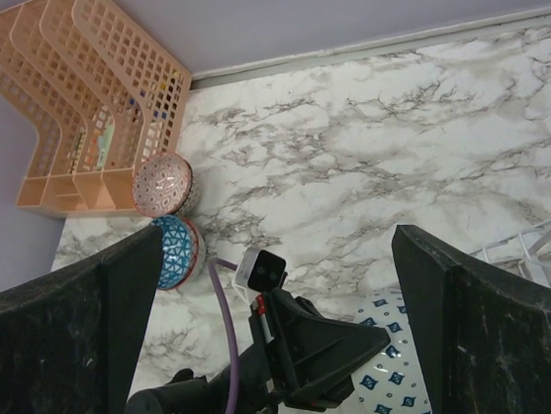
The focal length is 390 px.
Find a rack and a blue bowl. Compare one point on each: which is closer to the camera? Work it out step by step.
Rack: at (101, 91), depth: about 72.3 cm
Blue bowl: at (178, 246), depth: about 60.7 cm
Compare the depths: 60.7 < 72.3
Closer: blue bowl
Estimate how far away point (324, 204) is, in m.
0.609
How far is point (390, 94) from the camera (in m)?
0.629
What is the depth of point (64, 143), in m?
0.827
